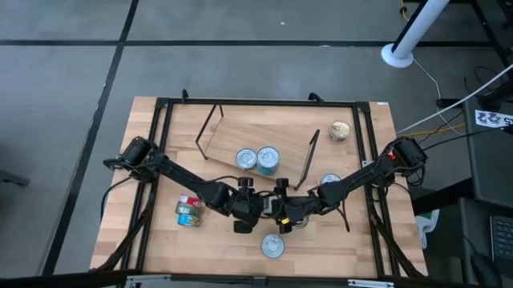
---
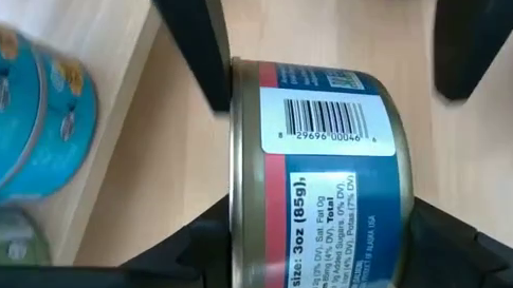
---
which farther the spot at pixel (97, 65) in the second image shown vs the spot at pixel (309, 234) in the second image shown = The spot at pixel (97, 65) in the second image shown.
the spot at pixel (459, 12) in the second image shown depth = 74 millimetres.
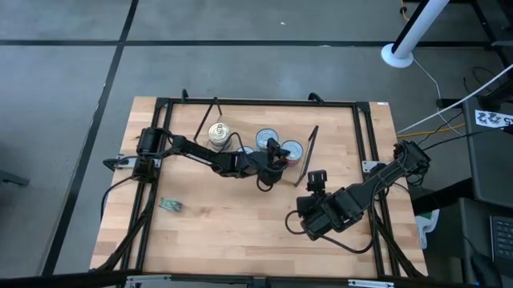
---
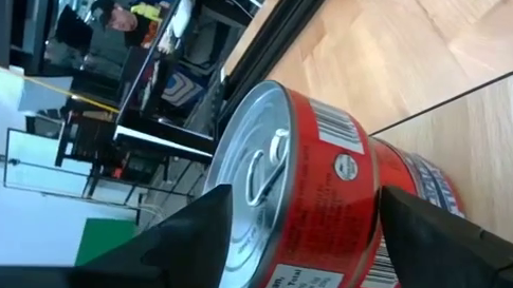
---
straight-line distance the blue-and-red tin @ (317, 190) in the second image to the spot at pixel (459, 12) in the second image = 52 millimetres.
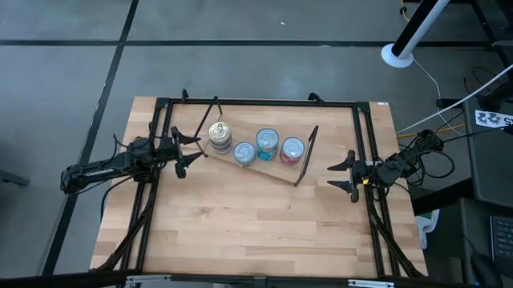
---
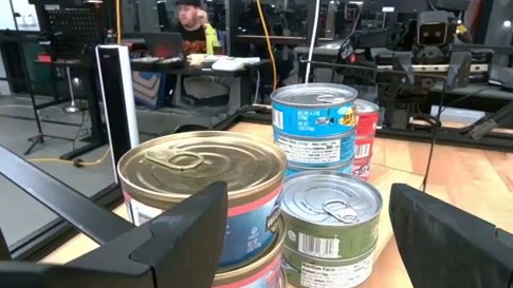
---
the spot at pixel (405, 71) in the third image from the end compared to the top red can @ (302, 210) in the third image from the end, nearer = The top red can @ (302, 210) in the third image from the end.
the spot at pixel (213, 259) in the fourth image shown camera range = 78 millimetres.
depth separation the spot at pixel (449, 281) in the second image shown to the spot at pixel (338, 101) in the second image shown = 21 millimetres.
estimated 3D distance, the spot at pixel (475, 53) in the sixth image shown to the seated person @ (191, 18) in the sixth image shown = 2600 millimetres.
